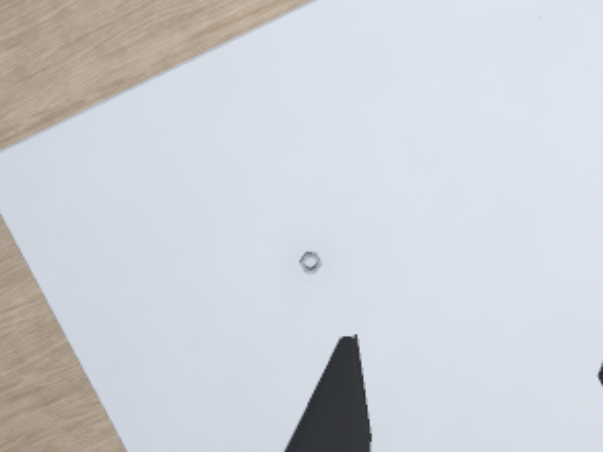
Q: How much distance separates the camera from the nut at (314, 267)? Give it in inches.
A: That's 16.8 in.
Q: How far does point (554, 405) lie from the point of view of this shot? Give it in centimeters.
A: Roughly 45.9 cm from the viewpoint.
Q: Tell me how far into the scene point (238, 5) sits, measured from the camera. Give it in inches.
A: Point (238, 5) sits about 38.9 in away.
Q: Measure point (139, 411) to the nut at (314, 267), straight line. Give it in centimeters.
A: Somewhere around 16.6 cm.
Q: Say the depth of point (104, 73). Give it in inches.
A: About 39.8 in from the camera.
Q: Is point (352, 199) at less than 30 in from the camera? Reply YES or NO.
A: YES
